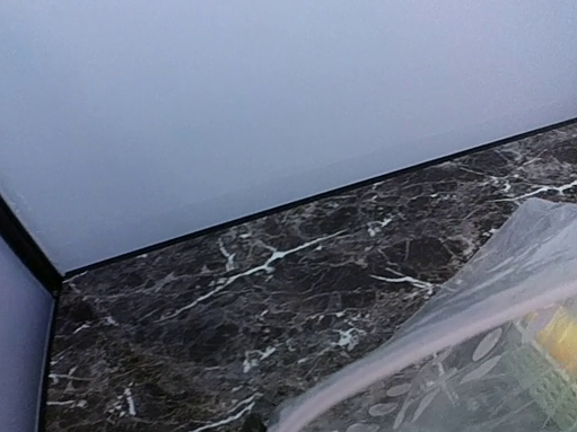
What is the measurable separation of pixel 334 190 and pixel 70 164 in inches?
16.38

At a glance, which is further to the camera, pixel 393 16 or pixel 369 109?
pixel 369 109

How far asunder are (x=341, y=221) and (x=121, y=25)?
401 millimetres

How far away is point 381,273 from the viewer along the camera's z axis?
479mm

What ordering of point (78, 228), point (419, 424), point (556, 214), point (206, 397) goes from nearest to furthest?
point (419, 424)
point (206, 397)
point (556, 214)
point (78, 228)

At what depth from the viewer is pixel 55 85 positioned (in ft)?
1.38

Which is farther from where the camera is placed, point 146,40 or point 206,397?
point 146,40

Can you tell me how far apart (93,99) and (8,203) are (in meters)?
0.23

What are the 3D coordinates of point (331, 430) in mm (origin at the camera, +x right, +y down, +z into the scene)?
(48, 221, 357)

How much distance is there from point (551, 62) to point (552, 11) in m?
0.10

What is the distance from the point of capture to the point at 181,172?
0.55m

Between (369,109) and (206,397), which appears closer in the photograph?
(206,397)

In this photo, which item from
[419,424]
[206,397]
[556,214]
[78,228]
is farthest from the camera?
[78,228]

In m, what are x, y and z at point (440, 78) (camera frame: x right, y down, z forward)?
(0.246, -0.219, 0.561)

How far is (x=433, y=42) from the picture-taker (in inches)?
20.52

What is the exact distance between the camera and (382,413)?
1.185 feet

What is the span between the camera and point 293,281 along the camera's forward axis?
49.3cm

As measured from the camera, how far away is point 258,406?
0.38 metres

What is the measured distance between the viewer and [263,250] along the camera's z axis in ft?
1.78

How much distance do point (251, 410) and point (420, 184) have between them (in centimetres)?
41.6

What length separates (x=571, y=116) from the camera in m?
0.69

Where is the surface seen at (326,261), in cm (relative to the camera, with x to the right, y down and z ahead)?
(5.1, 6.0, 51.0)

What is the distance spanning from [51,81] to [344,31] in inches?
15.66
